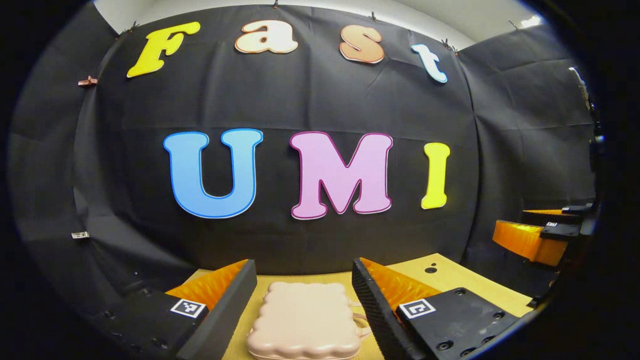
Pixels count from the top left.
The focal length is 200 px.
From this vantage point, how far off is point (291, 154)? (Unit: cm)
Approximately 64.8 cm
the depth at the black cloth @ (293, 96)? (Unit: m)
Approximately 0.638 m
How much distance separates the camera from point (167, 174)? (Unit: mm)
Approximately 555 mm
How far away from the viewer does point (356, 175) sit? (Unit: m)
Approximately 0.693 m
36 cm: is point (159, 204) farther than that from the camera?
Yes
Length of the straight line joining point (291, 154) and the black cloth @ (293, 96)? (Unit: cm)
Approximately 22.9 cm
